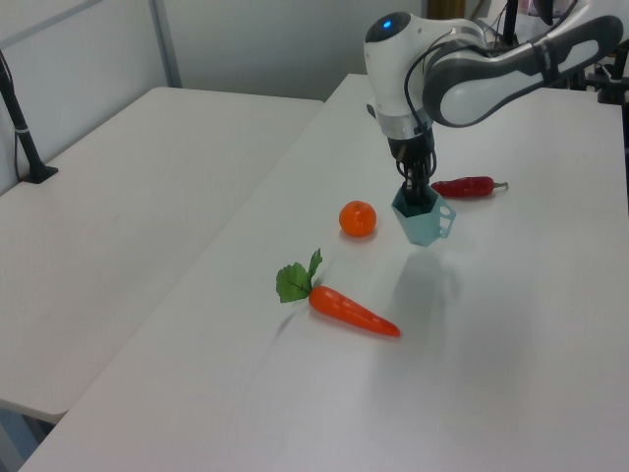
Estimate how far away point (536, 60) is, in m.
0.770
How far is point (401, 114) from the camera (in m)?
0.921
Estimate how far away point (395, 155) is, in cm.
100.0
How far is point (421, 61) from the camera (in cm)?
87.4
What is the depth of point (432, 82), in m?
0.805
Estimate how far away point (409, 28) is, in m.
0.839
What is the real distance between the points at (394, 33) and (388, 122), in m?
0.146
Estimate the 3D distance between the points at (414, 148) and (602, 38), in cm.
31.3
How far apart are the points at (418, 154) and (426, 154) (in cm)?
1.5
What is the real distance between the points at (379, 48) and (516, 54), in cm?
18.6
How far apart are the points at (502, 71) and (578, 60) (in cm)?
9.8
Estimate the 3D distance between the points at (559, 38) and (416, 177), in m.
0.324
